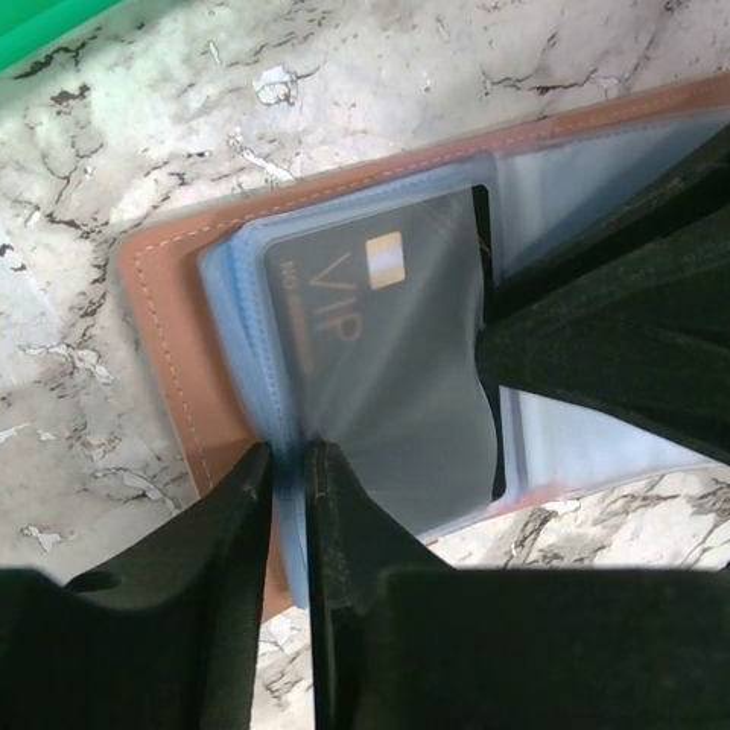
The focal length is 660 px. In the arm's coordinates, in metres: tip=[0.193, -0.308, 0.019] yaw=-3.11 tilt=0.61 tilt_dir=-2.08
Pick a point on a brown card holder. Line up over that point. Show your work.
Brown card holder: at (161, 251)
Going straight down, the gripper lands at: (288, 452)
Error right in the picture ≈ -0.024 m
Error up in the picture ≈ 0.047 m
Picture right, in the arm's axes = (cos(yaw), sin(yaw)) = (cos(-3.11), sin(-3.11)) = (-1.000, -0.032)
Picture up, in the arm's axes = (-sin(yaw), cos(yaw)) = (0.032, -1.000)
Move = error right × picture right + error up × picture up = -0.024 × (-1.000, -0.032) + 0.047 × (0.032, -1.000) = (0.026, -0.046) m
New position = tip + move = (0.193, -0.308) + (0.026, -0.046) = (0.219, -0.354) m
Length of the move = √(0.026² + (-0.046)²) = 0.053 m
Lined up already (within 0.02 m)? 0.053 ≥ 0.02, so no
